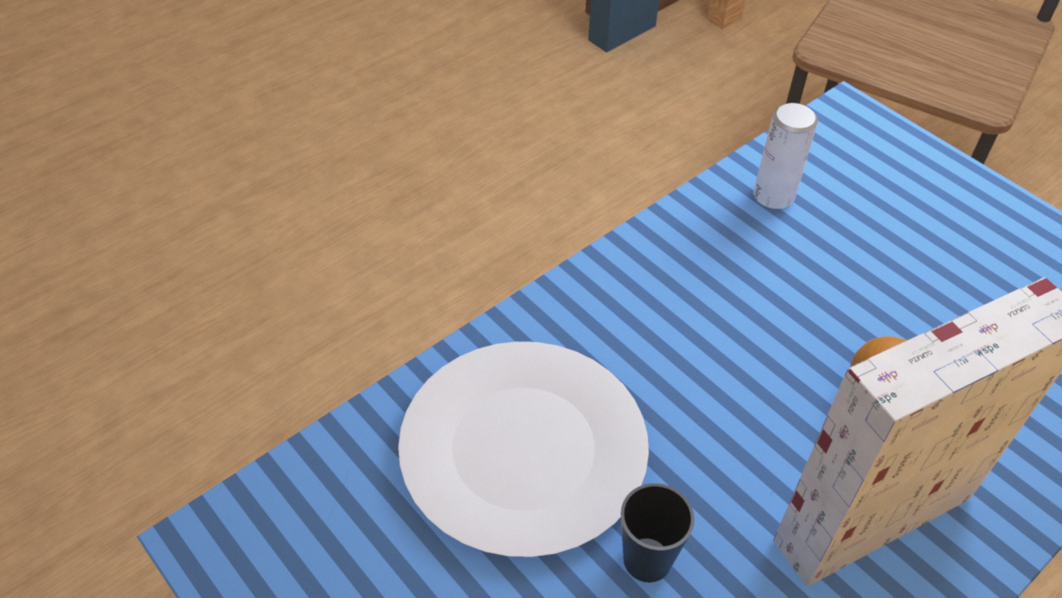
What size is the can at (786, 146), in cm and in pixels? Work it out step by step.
Actual span: about 13.6 cm
Endpoints: (768, 207), (799, 104)
Span in pixels = sqrt((799 - 768)^2 + (207 - 104)^2) = 108 px
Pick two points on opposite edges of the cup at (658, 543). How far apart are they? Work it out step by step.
Actual span: about 9.1 cm
Endpoints: (655, 484), (661, 579)
Span in pixels = sqrt((661 - 655)^2 + (579 - 484)^2) = 95 px
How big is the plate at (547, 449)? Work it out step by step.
Actual span: about 25.5 cm
Endpoints: (399, 444), (648, 453)
Span in pixels = sqrt((648 - 399)^2 + (453 - 444)^2) = 249 px
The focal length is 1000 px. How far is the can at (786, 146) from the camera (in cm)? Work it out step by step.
Depth = focal length * actual span / span in pixels = 1000 * 13.6 / 108 = 125.9 cm
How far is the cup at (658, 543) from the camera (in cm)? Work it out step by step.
Depth = focal length * actual span / span in pixels = 1000 * 9.1 / 95 = 95.8 cm
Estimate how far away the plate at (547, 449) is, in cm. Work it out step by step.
Depth = focal length * actual span / span in pixels = 1000 * 25.5 / 249 = 102.4 cm
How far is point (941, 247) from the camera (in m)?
1.228
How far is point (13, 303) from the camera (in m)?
2.149
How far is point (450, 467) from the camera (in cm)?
101.4
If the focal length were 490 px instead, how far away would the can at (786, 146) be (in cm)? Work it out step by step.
Depth = focal length * actual span / span in pixels = 490 * 13.6 / 108 = 61.7 cm
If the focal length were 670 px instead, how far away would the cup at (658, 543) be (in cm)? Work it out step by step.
Depth = focal length * actual span / span in pixels = 670 * 9.1 / 95 = 64.2 cm
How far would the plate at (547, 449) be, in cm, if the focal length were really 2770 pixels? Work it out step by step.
Depth = focal length * actual span / span in pixels = 2770 * 25.5 / 249 = 283.7 cm
